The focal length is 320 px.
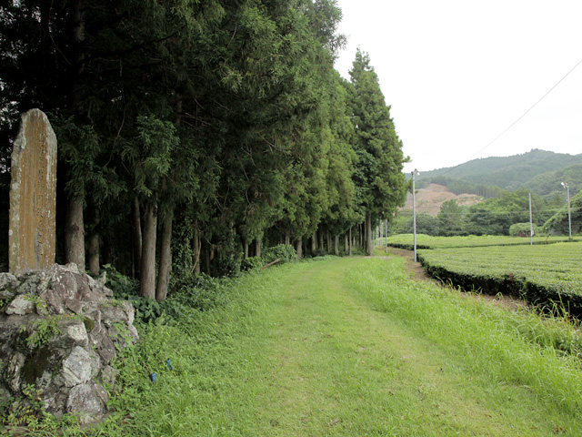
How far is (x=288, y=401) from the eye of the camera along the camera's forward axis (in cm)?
345

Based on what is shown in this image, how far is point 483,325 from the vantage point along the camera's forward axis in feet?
18.3

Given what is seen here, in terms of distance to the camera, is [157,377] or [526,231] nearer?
[157,377]

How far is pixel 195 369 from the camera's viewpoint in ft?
13.4

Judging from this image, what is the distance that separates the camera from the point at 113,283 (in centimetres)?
625

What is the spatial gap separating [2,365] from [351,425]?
10.6 ft

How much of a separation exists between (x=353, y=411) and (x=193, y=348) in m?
2.50

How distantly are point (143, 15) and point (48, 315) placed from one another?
13.4 feet

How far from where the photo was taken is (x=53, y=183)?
13.6ft

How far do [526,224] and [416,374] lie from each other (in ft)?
244

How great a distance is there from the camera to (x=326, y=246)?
1232 inches

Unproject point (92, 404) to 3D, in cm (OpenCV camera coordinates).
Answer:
(-187, 175, 301)

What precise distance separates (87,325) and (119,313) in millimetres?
600

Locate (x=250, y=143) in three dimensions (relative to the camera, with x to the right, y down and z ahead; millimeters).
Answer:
(-931, -1728, 7375)

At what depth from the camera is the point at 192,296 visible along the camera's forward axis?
7934 millimetres

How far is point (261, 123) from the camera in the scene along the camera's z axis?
21.8ft

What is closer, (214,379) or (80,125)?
(214,379)

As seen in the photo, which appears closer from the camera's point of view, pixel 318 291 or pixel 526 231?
pixel 318 291

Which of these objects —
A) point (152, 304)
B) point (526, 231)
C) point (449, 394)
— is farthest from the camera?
point (526, 231)

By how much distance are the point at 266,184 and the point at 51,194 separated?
15.3 ft

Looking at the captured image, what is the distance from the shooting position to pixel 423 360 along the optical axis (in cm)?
445

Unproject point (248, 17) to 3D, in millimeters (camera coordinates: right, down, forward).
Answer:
(-655, -3110, 4968)

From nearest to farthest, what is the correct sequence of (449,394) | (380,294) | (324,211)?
(449,394), (380,294), (324,211)
